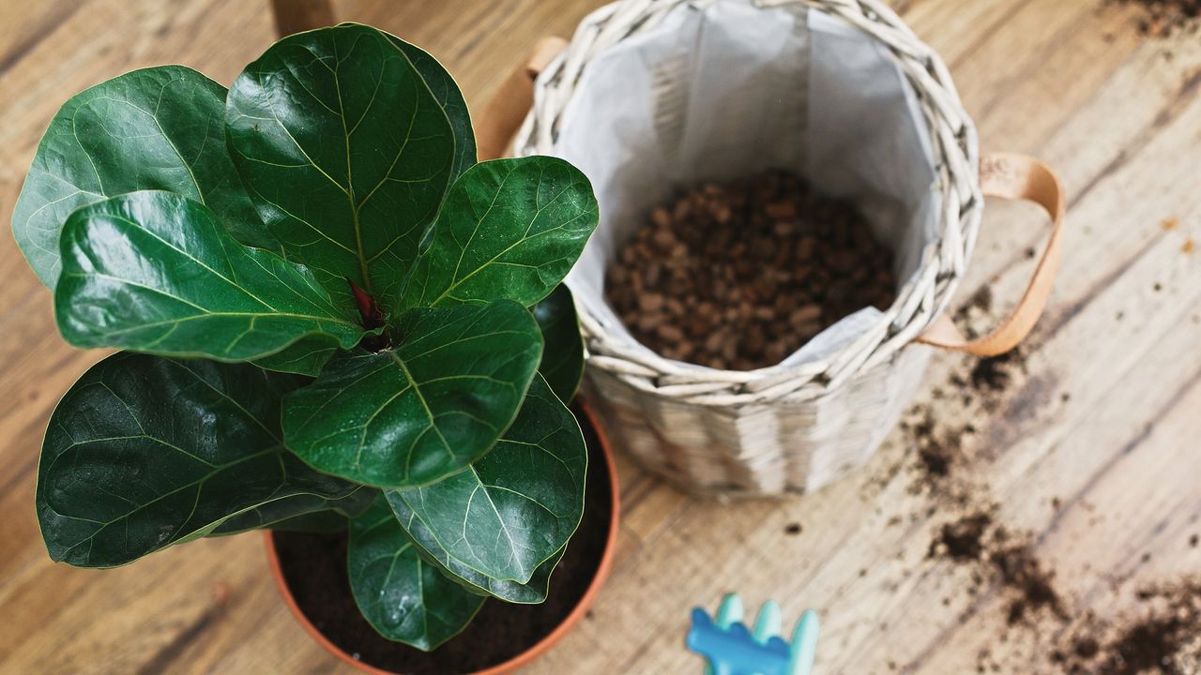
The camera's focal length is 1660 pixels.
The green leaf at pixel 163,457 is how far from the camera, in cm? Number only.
91.7
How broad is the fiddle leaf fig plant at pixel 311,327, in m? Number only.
0.357
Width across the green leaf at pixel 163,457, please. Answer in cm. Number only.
13.7
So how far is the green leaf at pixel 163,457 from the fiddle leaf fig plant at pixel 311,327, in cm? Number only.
14.4
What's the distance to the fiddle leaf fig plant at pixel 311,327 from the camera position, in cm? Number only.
83.7
